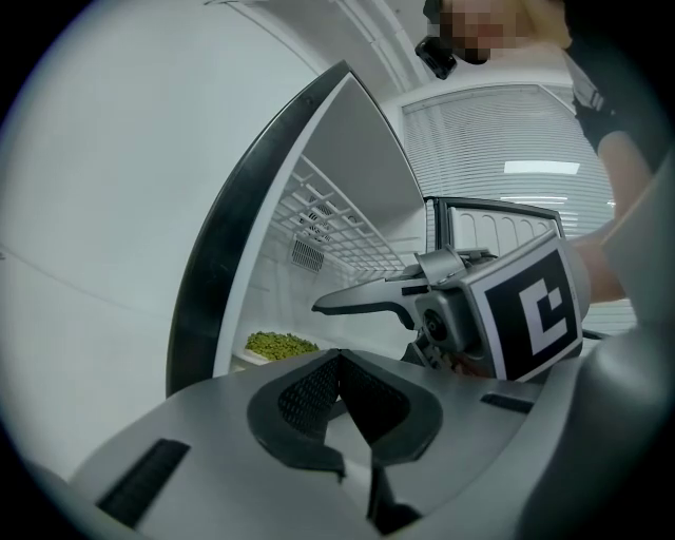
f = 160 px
Input: For this image, is the plate @ (255, 358) less than 60 mm away from the camera? Reply YES or NO.
Output: NO
Input: Need depth of the spot at (210, 312) from the camera. Measure in mm. A rough figure will do. Leave out the unit.
Output: 58
Input: Compute the depth of the spot at (244, 218) in camera coordinates. Measure in mm. A rough figure will do. Leave out the unit.
Output: 70
Input: please estimate depth for the spot at (432, 160)
Measure in mm. A rough figure will do. Leave out the unit.
Output: 607
Input: What's the camera's distance to the spot at (244, 315)? Measure in mm. A rough figure will do. Leave out the unit.
Output: 250
